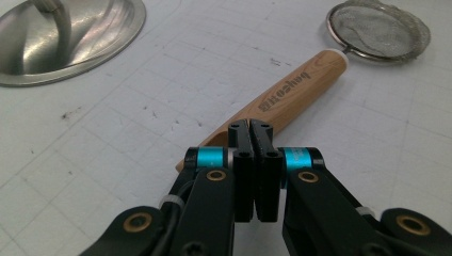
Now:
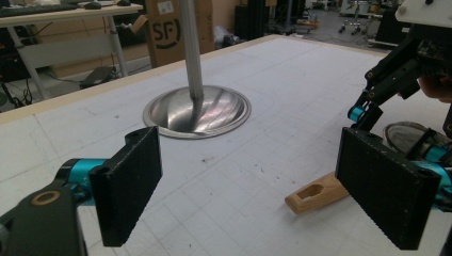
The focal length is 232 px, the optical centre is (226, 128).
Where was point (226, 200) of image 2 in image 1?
[94, 177]
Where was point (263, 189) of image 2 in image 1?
[154, 145]
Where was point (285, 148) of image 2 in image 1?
[191, 71]
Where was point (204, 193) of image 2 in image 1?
[59, 173]
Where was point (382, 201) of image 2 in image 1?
on the gripper
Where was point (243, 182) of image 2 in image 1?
[123, 141]
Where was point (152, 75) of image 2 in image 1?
out of view
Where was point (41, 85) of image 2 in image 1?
out of view
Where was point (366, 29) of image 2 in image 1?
out of view
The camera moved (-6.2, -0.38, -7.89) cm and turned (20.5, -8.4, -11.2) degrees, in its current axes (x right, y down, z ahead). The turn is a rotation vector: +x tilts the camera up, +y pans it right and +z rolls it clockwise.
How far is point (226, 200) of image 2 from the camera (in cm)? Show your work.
Same point in image 1: (94, 177)
Lens distortion: small
Without the rotation = (94, 177) rotated by (-20.5, 8.4, 11.2) degrees = (107, 240)
Disparity in x = 107 - 226 = -119 px
Pixels from centre = 107 - 226 = -119 px
Depth = (focal length · move right - pixels from centre · move ahead) / disparity = (232 · (-6.2) - (-119) · (-7.89)) / (-119) = (-1438.4 - 938.91) / (-119) = -2377.31 / (-119) = 20.0 cm
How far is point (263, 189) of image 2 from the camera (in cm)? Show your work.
Same point in image 1: (154, 145)
Lens distortion: small
Without the rotation = (154, 145) rotated by (-20.5, 8.4, 11.2) degrees = (175, 219)
Disparity in x = 175 - 263 = -88 px
Pixels from centre = 175 - 226 = -51 px
Depth = (focal length · move right - pixels from centre · move ahead) / disparity = (232 · (-6.2) - (-51) · (-7.89)) / (-88) = (-1438.4 - 402.39) / (-88) = -1840.79 / (-88) = 20.9 cm
